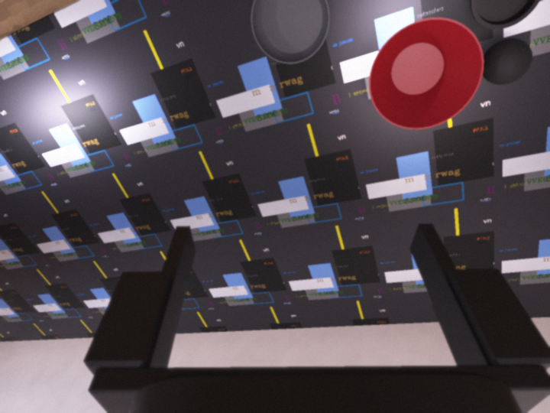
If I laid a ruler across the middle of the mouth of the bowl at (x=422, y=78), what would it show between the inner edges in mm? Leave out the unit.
103
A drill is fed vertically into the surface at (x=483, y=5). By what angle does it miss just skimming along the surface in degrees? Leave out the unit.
90
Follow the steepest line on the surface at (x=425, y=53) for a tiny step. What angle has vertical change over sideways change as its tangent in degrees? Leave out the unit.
0
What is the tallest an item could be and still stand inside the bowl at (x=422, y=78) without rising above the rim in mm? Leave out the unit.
43
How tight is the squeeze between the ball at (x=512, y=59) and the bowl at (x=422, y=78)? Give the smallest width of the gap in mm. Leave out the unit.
13
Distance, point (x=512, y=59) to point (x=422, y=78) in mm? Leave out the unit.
83
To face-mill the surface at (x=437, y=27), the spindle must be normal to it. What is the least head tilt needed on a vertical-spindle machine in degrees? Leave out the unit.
61
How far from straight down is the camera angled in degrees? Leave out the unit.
35
